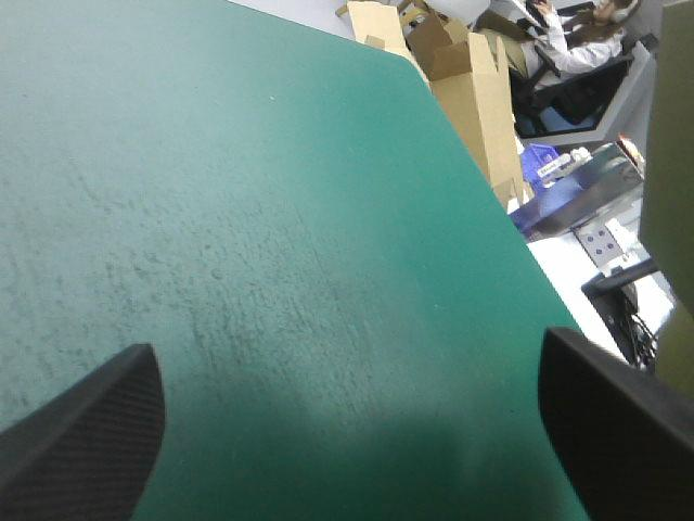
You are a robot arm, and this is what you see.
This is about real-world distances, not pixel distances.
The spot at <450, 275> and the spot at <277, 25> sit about 41.1 centimeters from each other.
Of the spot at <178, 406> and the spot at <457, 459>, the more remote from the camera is the spot at <457, 459>.
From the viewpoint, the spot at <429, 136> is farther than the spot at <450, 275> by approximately 22.3 centimeters.
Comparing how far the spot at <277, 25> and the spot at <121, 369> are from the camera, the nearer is the spot at <121, 369>.
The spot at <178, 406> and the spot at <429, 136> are 67.7 centimeters apart.
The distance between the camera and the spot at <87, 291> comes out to 34.4 centimeters.
